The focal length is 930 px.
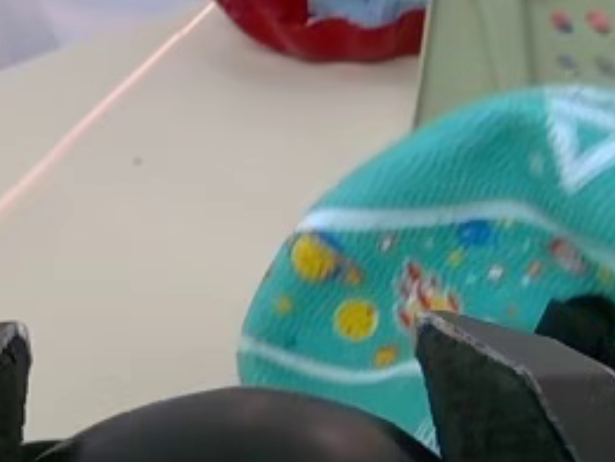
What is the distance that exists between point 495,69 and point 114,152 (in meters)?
0.248

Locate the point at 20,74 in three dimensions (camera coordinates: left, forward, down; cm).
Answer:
(24.5, 76.7, -13.5)

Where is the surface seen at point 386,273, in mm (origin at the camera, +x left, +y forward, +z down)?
(-21, 271, 12)

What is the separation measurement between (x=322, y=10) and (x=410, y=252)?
0.546m

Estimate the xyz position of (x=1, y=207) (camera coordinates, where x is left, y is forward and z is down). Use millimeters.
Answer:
(192, 561, -16)

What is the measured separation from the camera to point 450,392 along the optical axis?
0.295 ft

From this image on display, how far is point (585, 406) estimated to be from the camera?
0.073 metres

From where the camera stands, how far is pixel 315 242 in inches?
10.73

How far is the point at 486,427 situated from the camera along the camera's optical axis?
0.083 m

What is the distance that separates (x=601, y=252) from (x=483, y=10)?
1.001 ft

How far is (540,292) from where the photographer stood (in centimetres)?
26.3

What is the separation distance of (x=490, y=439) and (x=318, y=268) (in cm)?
19.2

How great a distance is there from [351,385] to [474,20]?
312 millimetres

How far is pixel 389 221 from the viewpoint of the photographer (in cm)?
26.8

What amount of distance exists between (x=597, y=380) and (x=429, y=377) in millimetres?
21

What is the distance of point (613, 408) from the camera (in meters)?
0.074

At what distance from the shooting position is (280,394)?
0.086 m

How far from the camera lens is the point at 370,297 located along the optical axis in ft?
0.895
